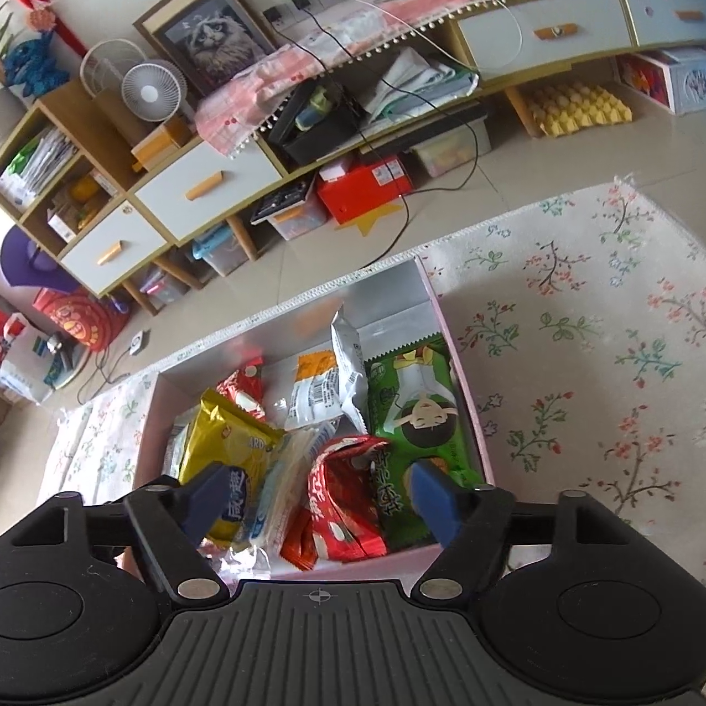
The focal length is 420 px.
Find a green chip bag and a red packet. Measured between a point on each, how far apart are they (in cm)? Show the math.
Green chip bag: pixel (414, 410), depth ~ 19.5 cm
Red packet: pixel (346, 527), depth ~ 17.2 cm
Difference in the image plane ~ 6.0 cm
Depth difference = 19.5 - 17.2 = 2.3 cm
Total distance = sqrt(difference in the image plane**2 + depth difference**2) = sqrt(6.0**2 + 2.3**2) = 6.4 cm
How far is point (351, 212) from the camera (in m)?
0.946
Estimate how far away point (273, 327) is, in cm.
30.1
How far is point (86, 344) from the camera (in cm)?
132.6
